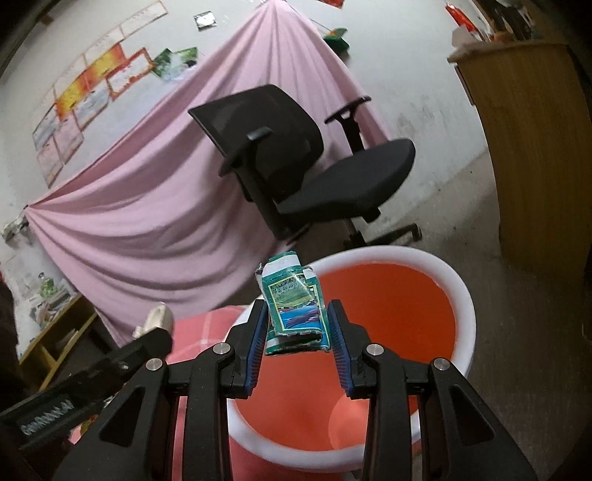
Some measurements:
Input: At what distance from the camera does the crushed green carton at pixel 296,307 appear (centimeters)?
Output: 11.2
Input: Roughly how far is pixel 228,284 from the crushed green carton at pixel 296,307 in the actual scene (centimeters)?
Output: 99.4
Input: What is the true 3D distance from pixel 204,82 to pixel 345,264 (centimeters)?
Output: 106.2
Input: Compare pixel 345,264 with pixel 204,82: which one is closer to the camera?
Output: pixel 345,264
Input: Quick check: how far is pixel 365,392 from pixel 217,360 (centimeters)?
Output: 5.1
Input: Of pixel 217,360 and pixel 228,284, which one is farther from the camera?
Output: pixel 228,284
